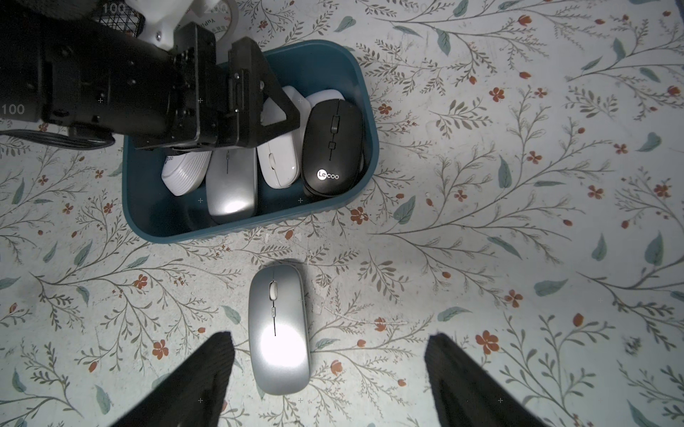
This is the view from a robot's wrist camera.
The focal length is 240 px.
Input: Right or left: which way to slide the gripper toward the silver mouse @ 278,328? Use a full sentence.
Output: With respect to the fingers, the silver mouse @ 278,328 is located on the left.
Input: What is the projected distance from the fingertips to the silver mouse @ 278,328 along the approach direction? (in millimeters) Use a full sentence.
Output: In the pointing direction, the distance still to close between the jaws and the silver mouse @ 278,328 is 90 mm.
